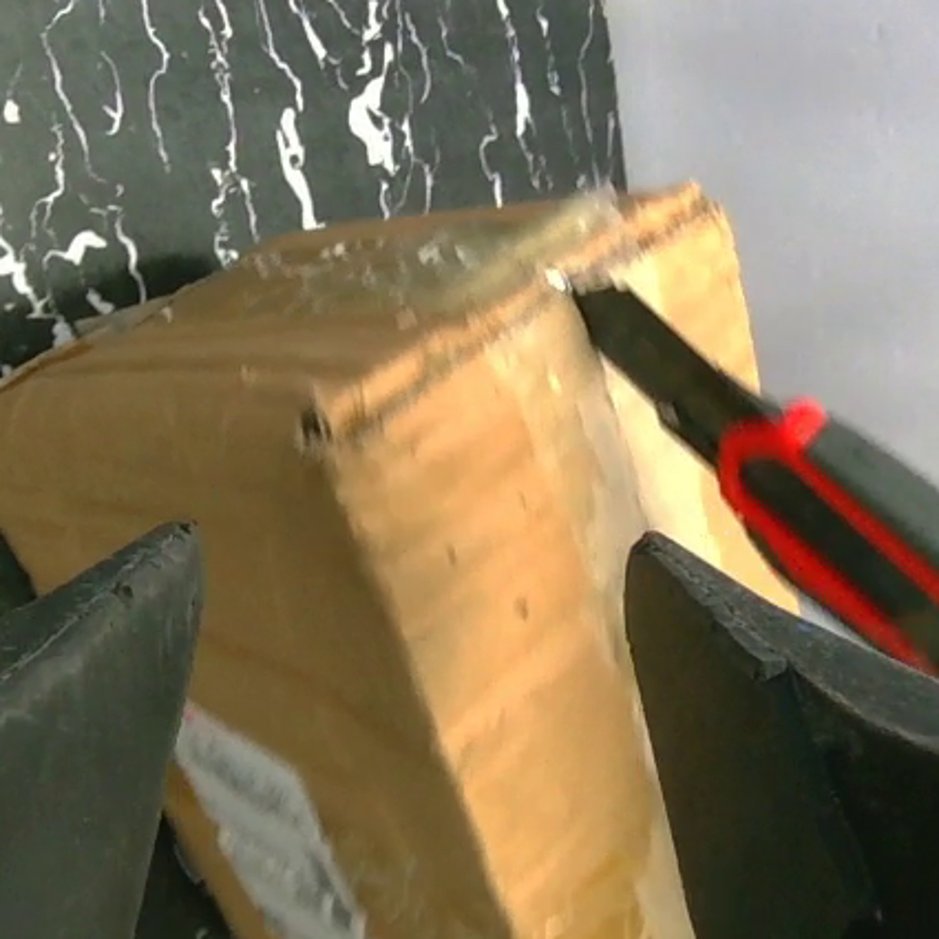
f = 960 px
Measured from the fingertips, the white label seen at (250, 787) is 13.5 cm away.
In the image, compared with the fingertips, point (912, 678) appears lower.
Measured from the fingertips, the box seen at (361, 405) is 2.5 cm away.
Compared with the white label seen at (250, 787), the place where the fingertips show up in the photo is higher.
